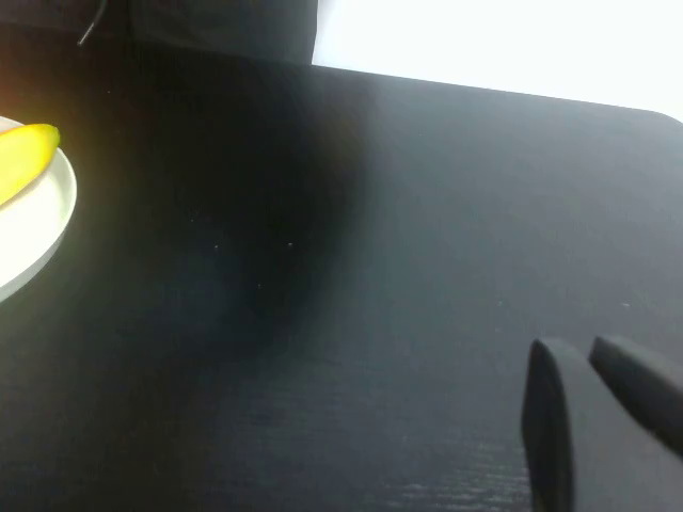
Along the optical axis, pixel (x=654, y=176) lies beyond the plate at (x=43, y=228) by 0.161 m.
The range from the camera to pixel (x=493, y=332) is 0.360 m.
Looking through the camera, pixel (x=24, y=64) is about 0.517 m away.
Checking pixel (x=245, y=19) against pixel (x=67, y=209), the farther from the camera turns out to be pixel (x=245, y=19).
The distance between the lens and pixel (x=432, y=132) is 0.527 m.
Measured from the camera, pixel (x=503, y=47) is 0.626 m away.
